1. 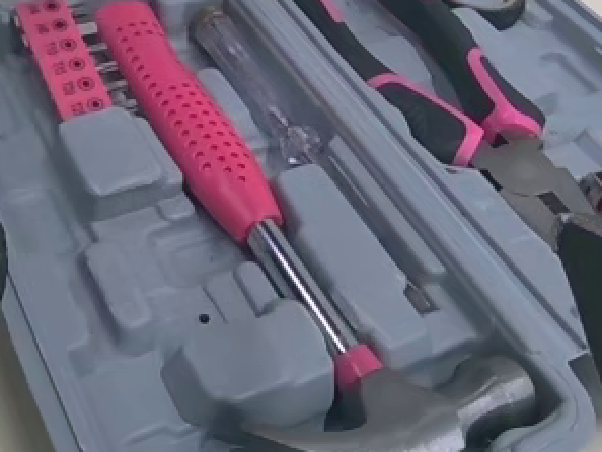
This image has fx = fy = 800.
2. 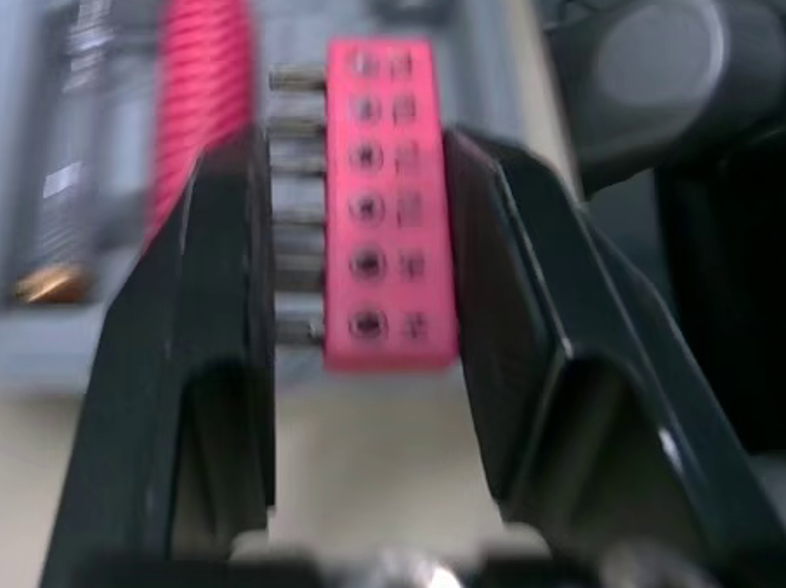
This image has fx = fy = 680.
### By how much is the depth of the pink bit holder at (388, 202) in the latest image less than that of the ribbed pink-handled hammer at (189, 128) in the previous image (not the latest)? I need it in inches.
5.8

